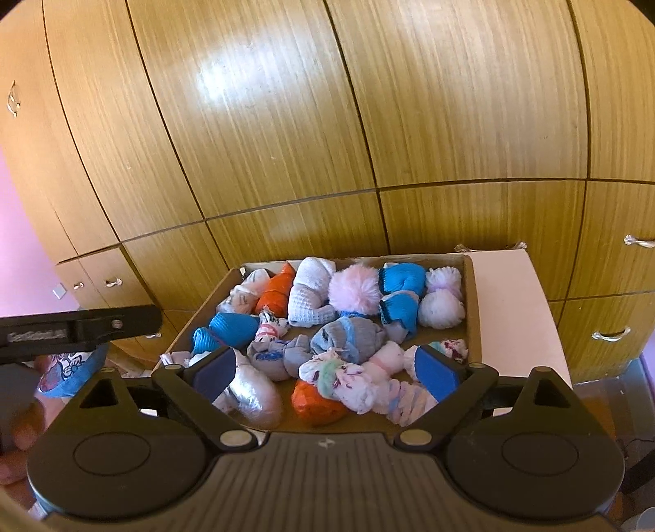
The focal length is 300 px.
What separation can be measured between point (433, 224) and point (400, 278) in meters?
0.15

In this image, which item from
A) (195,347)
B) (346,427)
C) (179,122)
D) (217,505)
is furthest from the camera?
(179,122)

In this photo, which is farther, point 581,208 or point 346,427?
point 581,208

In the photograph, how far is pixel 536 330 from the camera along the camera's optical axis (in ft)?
0.81

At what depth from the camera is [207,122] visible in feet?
1.27

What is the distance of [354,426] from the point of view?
217 mm

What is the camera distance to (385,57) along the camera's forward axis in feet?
0.89

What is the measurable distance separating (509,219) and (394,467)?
39.8 cm

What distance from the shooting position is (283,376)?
26.3cm

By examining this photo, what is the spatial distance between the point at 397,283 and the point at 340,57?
0.26 metres

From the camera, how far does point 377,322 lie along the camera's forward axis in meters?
0.28

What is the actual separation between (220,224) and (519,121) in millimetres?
469

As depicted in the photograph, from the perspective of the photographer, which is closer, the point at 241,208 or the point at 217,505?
the point at 217,505

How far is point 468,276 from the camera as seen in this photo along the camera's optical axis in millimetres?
276

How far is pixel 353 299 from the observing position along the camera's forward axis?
0.954 ft

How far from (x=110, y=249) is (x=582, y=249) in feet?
3.11

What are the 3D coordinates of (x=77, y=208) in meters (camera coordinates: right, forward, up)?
(-0.616, 0.567, 0.155)

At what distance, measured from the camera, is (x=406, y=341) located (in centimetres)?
26.8

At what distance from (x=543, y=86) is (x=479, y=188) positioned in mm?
162

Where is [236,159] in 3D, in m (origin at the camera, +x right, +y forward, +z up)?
(-0.128, 0.414, 0.162)

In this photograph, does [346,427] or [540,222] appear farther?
[540,222]

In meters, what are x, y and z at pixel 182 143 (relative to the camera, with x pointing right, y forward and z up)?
(-0.222, 0.414, 0.199)

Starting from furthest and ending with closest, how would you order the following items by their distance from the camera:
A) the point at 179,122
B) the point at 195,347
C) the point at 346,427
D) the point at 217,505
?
the point at 179,122
the point at 195,347
the point at 346,427
the point at 217,505
